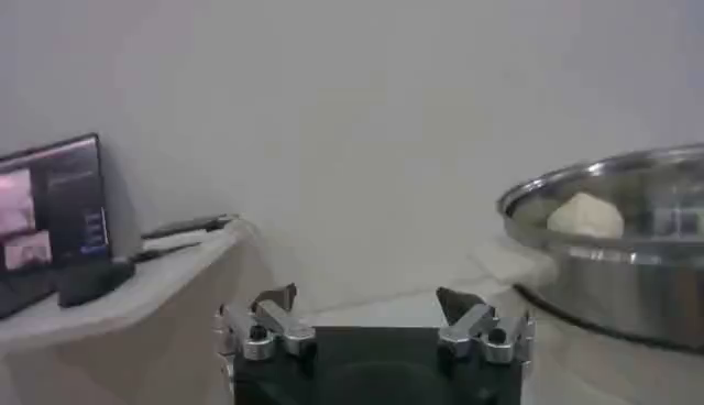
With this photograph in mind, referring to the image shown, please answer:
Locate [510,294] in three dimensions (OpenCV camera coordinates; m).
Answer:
(0.159, 0.090, 0.356)

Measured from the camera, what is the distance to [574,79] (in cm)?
60.3

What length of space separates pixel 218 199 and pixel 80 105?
0.333 meters

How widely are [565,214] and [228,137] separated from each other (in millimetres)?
575

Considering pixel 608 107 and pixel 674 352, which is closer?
pixel 674 352

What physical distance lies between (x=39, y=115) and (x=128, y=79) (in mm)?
210

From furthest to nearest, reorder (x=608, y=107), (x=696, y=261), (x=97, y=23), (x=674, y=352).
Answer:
(x=97, y=23)
(x=608, y=107)
(x=674, y=352)
(x=696, y=261)

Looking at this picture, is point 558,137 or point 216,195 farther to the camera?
point 216,195

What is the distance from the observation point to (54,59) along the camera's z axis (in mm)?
708

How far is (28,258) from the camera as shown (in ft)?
2.278

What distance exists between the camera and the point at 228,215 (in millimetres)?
712

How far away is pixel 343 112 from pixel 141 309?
1.465ft

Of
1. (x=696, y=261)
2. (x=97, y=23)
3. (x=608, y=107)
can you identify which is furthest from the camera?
(x=97, y=23)

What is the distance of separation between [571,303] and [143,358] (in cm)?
86.3

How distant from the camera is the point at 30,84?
0.721 meters

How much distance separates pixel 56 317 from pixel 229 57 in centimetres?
48.9

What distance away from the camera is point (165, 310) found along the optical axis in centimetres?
77.1

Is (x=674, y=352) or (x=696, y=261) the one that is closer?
(x=696, y=261)

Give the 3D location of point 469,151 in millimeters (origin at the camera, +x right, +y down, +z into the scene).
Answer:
(215, -93, 653)

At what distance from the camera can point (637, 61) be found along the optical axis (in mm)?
581

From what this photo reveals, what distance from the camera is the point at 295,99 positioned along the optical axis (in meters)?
0.671

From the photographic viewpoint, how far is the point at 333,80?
659mm

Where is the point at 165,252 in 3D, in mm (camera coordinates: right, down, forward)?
(-315, 85, 618)
